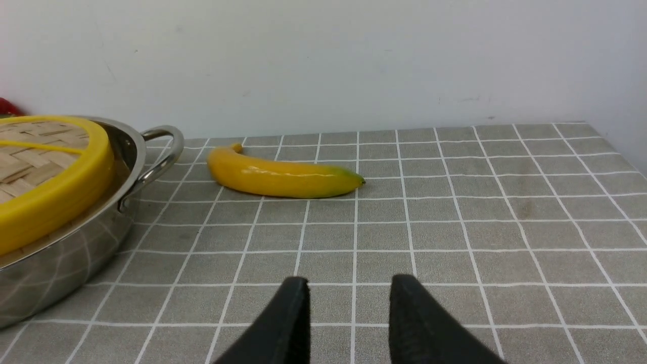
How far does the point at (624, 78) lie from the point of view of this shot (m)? 0.539
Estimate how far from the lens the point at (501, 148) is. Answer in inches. 20.8
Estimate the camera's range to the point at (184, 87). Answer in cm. 57.1
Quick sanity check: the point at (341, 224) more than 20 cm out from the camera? yes
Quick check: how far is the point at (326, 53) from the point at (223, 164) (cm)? 18.1
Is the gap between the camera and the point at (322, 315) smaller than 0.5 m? yes
